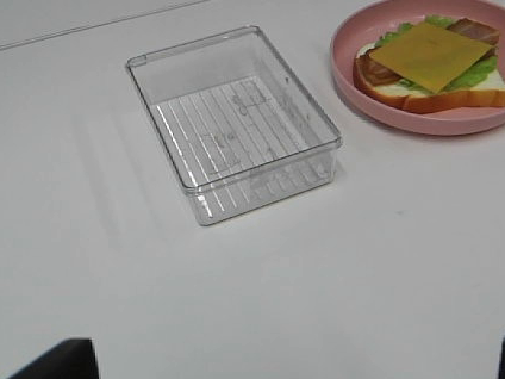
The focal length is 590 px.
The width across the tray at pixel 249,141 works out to 14 centimeters.
